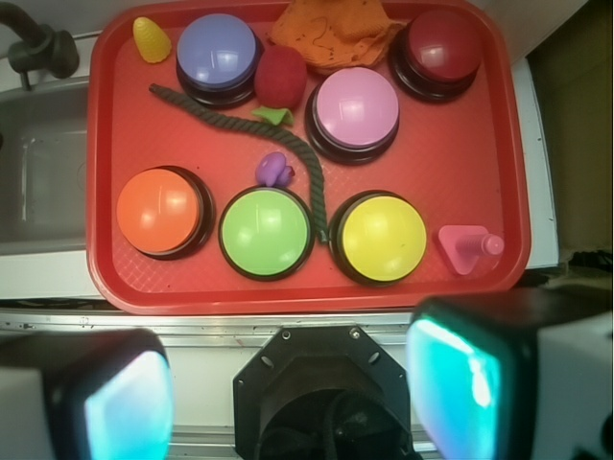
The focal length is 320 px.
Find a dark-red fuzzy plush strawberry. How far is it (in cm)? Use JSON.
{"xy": [279, 75], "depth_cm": 25.9}
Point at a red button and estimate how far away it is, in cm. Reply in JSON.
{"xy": [443, 45], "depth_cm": 26.6}
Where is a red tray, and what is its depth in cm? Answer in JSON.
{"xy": [106, 144], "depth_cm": 29.2}
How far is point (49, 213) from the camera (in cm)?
32.6
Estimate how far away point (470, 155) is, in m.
0.296
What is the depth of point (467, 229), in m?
0.286
